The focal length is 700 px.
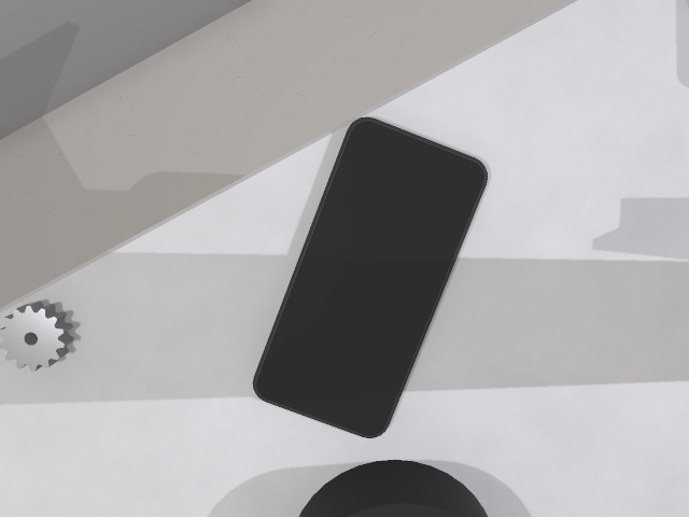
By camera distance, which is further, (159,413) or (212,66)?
(212,66)

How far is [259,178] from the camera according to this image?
34.3 centimetres

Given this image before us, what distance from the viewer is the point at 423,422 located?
0.36 meters

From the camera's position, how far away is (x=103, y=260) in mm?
347

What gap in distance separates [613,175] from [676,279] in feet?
0.20

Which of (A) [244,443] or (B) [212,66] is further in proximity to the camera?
(B) [212,66]

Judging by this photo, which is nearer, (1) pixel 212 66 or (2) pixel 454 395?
(2) pixel 454 395

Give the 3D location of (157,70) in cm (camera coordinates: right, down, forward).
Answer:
(-32.4, -32.5, 121.9)

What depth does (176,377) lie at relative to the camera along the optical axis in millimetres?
355

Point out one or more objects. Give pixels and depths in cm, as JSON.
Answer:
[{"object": "phone", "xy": [369, 277], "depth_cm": 34.2}, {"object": "gear", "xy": [27, 340], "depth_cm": 34.1}]

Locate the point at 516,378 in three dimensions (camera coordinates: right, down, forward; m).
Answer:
(0.087, 0.061, 0.358)

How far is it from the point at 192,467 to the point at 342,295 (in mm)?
120

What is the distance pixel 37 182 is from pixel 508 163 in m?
1.09

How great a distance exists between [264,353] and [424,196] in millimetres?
110

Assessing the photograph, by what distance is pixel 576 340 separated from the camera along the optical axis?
35.6 cm

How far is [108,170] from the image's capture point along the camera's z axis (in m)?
1.24

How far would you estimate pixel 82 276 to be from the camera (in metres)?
0.35

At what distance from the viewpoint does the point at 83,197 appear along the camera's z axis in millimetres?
1244
